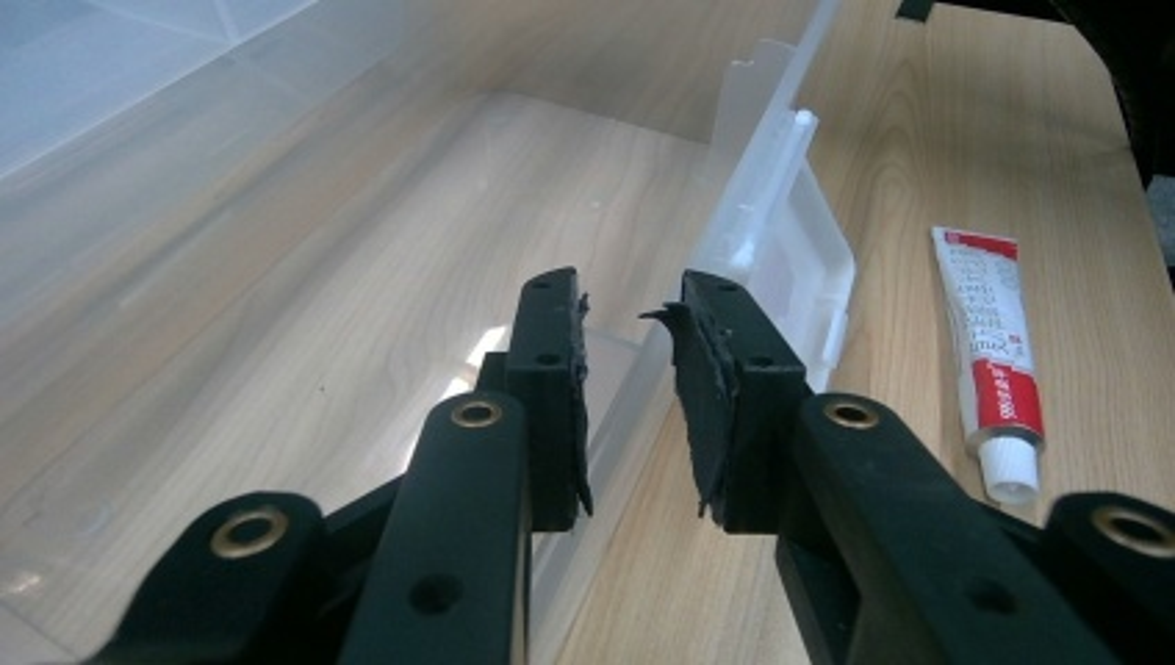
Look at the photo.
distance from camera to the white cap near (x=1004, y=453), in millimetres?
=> 188
